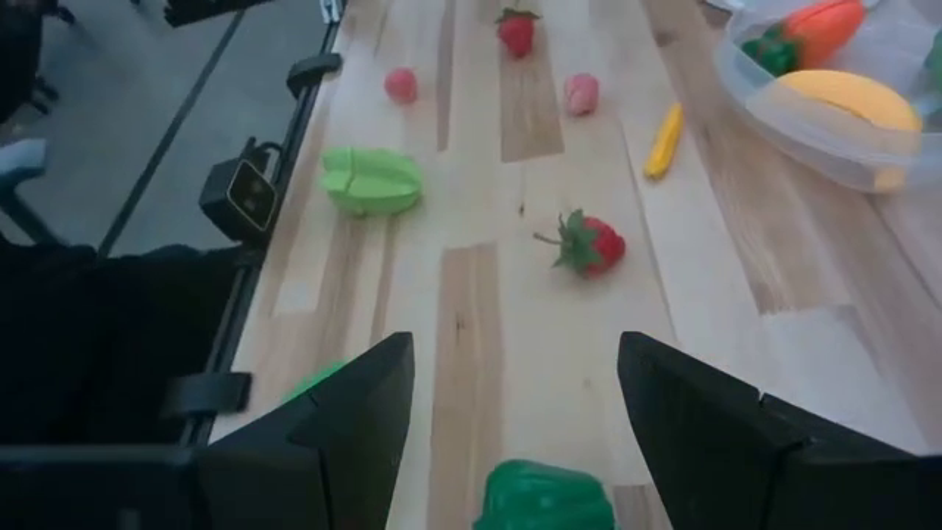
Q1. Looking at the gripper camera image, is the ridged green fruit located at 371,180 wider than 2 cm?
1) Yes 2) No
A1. 1

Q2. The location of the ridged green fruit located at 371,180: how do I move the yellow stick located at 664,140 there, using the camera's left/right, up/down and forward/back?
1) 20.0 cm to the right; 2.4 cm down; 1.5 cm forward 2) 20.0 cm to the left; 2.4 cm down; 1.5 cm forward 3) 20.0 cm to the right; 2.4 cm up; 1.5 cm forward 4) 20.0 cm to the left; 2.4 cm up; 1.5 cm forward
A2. 2

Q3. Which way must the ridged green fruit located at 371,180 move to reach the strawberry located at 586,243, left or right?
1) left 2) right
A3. 2

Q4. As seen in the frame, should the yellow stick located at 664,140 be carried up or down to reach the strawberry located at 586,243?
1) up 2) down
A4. 2

